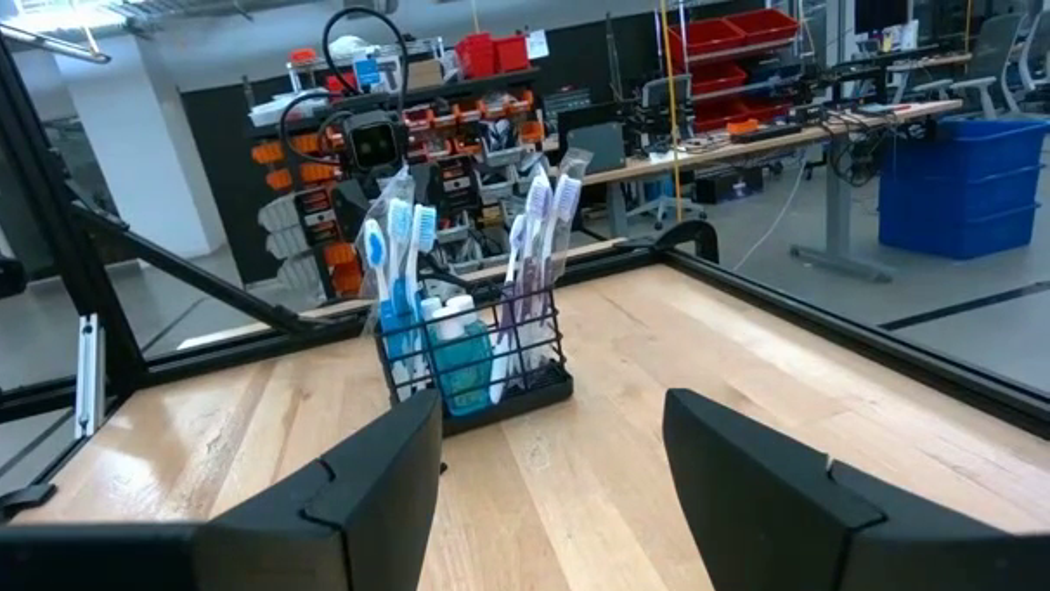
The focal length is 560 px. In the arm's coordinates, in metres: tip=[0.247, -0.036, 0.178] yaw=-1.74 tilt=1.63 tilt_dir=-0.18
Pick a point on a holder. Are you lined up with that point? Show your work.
Holder: pixel (517, 318)
Where the gripper would land, going straight down: below the picture
Gap right in the picture ≈ -0.012 m
Gap up in the picture ≈ 0.342 m
Picture right, in the arm's axes = (cos(yaw), sin(yaw)) = (cos(-1.74), sin(-1.74)) = (-0.168, -0.986)
Picture up, in the arm's axes = (-sin(yaw), cos(yaw)) = (0.986, -0.168)
Move = gap right × picture right + gap up × picture up = -0.012 × (-0.168, -0.986) + 0.342 × (0.986, -0.168) = (0.339, -0.046) m
New position = tip + move = (0.247, -0.036) + (0.339, -0.046) = (0.586, -0.082) m
Length of the move = √(0.339² + (-0.046)²) = 0.342 m
Lined up (within 0.02 m)? 0.342 ≥ 0.02, so no
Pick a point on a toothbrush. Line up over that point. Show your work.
Toothbrush: pixel (505, 363)
Where the gripper would land, going straight down: below the picture
Gap right in the picture ≈ -0.029 m
Gap up in the picture ≈ 0.335 m
Picture right, in the arm's axes = (cos(yaw), sin(yaw)) = (cos(-1.74), sin(-1.74)) = (-0.168, -0.986)
Picture up, in the arm's axes = (-sin(yaw), cos(yaw)) = (0.986, -0.168)
Move = gap right × picture right + gap up × picture up = -0.029 × (-0.168, -0.986) + 0.335 × (0.986, -0.168) = (0.335, -0.028) m
New position = tip + move = (0.247, -0.036) + (0.335, -0.028) = (0.582, -0.064) m
Length of the move = √(0.335² + (-0.028)²) = 0.336 m
Lined up before the move (within 0.02 m)? 0.336 ≥ 0.02, so no
